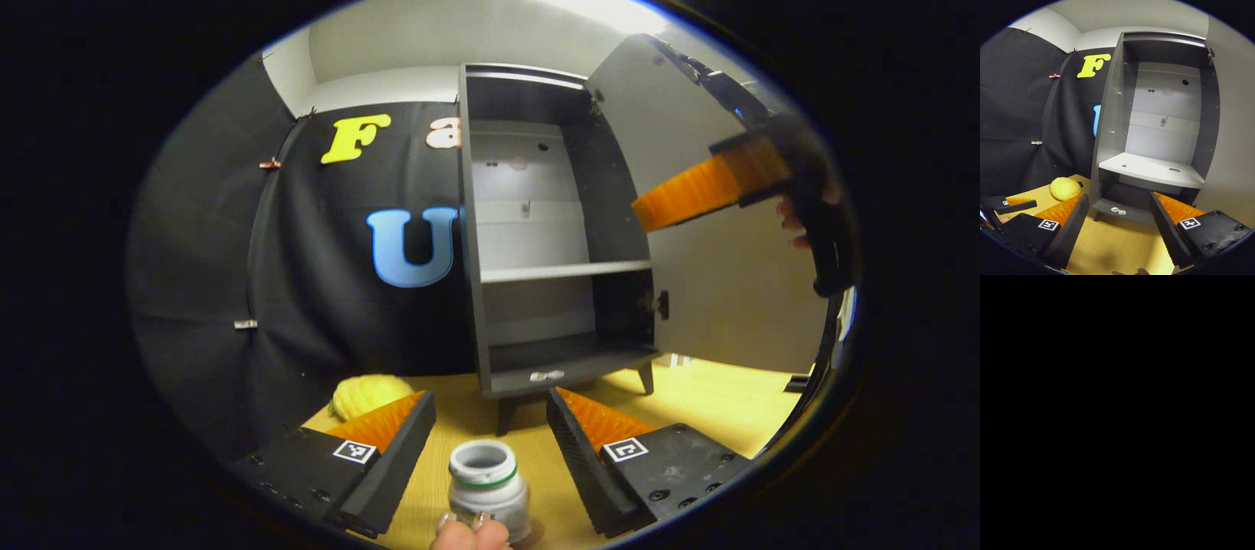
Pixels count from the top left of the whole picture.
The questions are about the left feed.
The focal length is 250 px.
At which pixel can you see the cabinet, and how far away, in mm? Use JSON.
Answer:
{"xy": [552, 244], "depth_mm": 672}

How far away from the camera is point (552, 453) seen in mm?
308

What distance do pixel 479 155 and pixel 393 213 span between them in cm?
37.8

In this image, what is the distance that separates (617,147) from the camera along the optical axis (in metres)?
0.439

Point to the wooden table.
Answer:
(712, 400)

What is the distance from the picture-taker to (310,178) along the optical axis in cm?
72.1

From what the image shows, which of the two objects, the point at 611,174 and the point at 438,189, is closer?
the point at 611,174

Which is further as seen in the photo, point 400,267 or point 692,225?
point 400,267

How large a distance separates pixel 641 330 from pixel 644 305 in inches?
2.75

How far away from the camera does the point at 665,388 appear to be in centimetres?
42.2

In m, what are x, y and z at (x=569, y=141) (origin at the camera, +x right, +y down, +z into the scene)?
(0.278, -0.517, 0.672)

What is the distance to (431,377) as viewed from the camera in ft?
2.461

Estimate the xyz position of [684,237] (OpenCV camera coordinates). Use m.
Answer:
(0.344, -0.081, 0.320)

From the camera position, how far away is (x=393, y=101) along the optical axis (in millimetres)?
849

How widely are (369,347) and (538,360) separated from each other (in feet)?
1.890

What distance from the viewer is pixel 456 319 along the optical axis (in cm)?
81.6

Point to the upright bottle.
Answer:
(489, 490)

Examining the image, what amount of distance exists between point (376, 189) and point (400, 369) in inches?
29.48

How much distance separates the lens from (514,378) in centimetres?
40.4

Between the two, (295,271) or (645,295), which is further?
(295,271)
